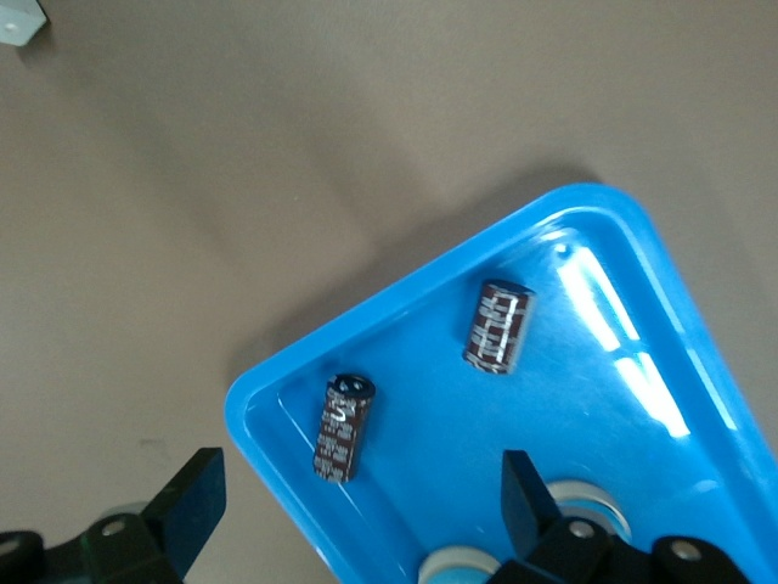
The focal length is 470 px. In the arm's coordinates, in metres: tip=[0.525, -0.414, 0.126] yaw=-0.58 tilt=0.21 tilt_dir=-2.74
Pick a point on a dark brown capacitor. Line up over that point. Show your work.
Dark brown capacitor: pixel (349, 392)
Where the gripper would land: (399, 346)
Gap right in the picture ≈ -0.027 m
Gap up in the picture ≈ -0.020 m
Picture right, in the arm's axes = (cos(yaw), sin(yaw)) = (cos(-0.58), sin(-0.58)) = (0.836, -0.548)
Picture up, in the arm's axes = (-sin(yaw), cos(yaw)) = (0.548, 0.836)
Move = gap right × picture right + gap up × picture up = -0.027 × (0.836, -0.548) + (-0.020) × (0.548, 0.836) = (-0.034, -0.002) m
Goal = tip + move = (0.525, -0.414) + (-0.034, -0.002) = (0.491, -0.416) m
Distance to move = √((-0.034)² + (-0.002)²) = 0.034 m
Already lined up (within 0.02 m)? 0.034 ≥ 0.02, so no
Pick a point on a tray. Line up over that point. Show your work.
Tray: pixel (623, 402)
Where the gripper would land: (399, 346)
Gap right in the picture ≈ 0.133 m
Gap up in the picture ≈ -0.032 m
Picture right, in the arm's axes = (cos(yaw), sin(yaw)) = (cos(-0.58), sin(-0.58)) = (0.836, -0.548)
Picture up, in the arm's axes = (-sin(yaw), cos(yaw)) = (0.548, 0.836)
Move = gap right × picture right + gap up × picture up = 0.133 × (0.836, -0.548) + (-0.032) × (0.548, 0.836) = (0.094, -0.100) m
Goal = tip + move = (0.525, -0.414) + (0.094, -0.100) = (0.619, -0.514) m
Distance to move = √(0.094² + (-0.100)²) = 0.137 m
Already lined up (within 0.02 m)? 0.137 ≥ 0.02, so no
